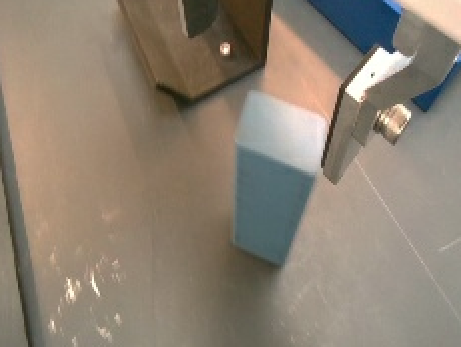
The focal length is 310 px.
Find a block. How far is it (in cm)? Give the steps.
Position in the image: (277, 145)
Edges: (238, 167), (309, 194)
Apparent span = √((309 - 238)² + (194 - 167)²) = 76 px
Physical span ≈ 3.6 cm
Depth = focal length · physical span / apparent span = 310 · 3.6 / 76 = 14.7 cm
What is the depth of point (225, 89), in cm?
28.9
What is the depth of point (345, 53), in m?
0.32
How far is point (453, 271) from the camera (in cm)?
22.7
